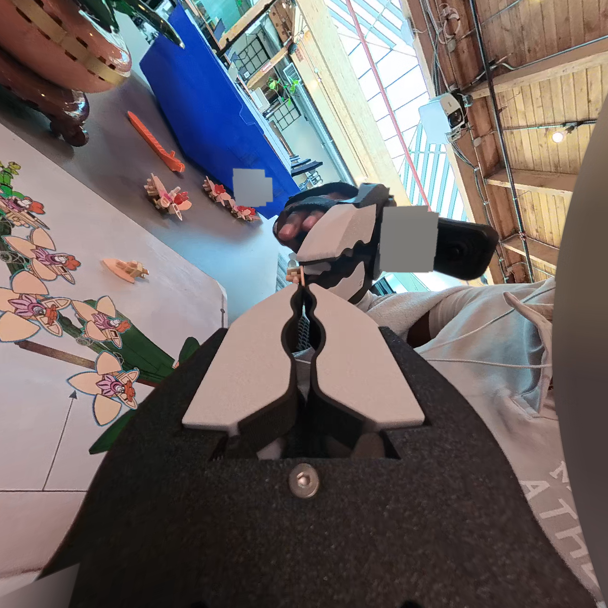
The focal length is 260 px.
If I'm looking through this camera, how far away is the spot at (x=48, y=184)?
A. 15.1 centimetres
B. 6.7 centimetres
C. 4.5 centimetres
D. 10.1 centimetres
A.
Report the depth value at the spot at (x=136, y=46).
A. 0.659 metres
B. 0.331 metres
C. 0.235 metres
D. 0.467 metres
D.
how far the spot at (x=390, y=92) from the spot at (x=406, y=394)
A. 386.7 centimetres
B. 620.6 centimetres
B.
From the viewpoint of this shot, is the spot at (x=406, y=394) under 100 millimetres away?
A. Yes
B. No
A.
